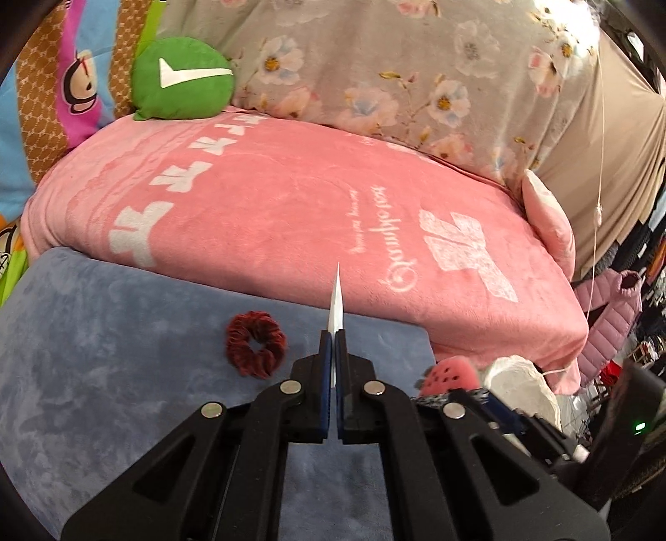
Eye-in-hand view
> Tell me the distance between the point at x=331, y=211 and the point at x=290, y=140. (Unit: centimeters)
about 30.4 centimeters
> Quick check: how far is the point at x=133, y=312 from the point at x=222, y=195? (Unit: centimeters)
about 22.2 centimeters
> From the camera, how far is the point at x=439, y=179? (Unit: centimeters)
about 70.7 centimeters
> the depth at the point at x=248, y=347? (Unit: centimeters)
about 26.1 centimeters
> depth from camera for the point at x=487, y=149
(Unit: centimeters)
about 77.5 centimeters
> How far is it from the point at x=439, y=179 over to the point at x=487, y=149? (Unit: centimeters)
about 33.0 centimeters
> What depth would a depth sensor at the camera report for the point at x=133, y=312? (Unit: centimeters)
about 25.0 centimeters
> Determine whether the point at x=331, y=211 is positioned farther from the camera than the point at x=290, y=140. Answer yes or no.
no
